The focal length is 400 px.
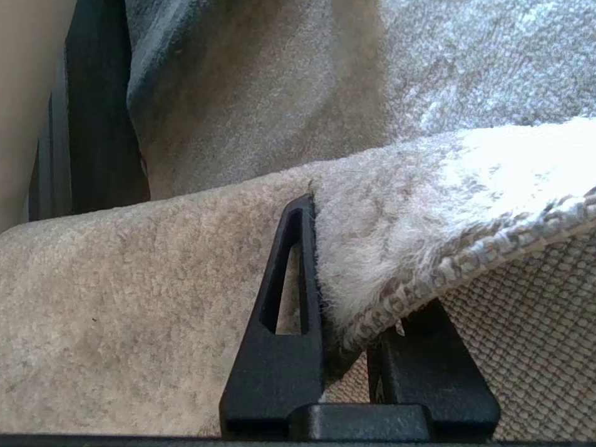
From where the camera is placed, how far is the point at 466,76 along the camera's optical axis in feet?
0.620

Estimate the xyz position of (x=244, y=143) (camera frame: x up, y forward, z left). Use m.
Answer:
(0.068, 0.338, 0.045)

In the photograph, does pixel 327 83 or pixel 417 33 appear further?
pixel 327 83

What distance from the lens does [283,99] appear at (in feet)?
0.981

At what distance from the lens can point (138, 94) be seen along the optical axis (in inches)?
21.78

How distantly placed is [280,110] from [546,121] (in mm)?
186

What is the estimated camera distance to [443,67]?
7.82 inches

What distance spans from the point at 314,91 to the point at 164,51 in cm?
29.1

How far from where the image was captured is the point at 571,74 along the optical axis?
0.508ft

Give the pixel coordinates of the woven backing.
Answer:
[590,310]

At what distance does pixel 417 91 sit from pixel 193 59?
0.292m

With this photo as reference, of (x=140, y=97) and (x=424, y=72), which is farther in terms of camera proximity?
(x=140, y=97)

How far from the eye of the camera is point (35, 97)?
0.237 metres

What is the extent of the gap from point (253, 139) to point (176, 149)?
160mm

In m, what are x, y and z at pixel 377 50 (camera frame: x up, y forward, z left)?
(0.102, 0.232, -0.047)

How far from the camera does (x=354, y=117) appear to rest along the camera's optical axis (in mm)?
242

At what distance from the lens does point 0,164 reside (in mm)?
269

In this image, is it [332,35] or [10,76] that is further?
[332,35]
